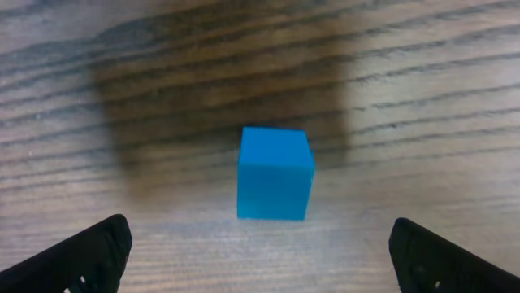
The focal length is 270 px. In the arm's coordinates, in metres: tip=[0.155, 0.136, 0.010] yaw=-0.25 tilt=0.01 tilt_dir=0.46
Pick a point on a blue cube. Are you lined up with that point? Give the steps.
Blue cube: pixel (275, 183)
Where the gripper would land: (260, 185)
Error right in the image ≈ 0.005 m
Error up in the image ≈ 0.021 m
Image right, in the arm's axes = (cos(yaw), sin(yaw)) = (cos(-0.25), sin(-0.25)) = (0.969, -0.247)
Image up, in the arm's axes = (-sin(yaw), cos(yaw)) = (0.247, 0.969)
Move = error right · image right + error up · image up = 0.005 · (0.969, -0.247) + 0.021 · (0.247, 0.969) = (0.010, 0.019) m
Goal = tip + move = (0.155, 0.136) + (0.010, 0.019) = (0.165, 0.155) m
Distance to move = √(0.010² + 0.019²) = 0.021 m
Lined up (within 0.02 m)? 0.021 ≥ 0.02, so no
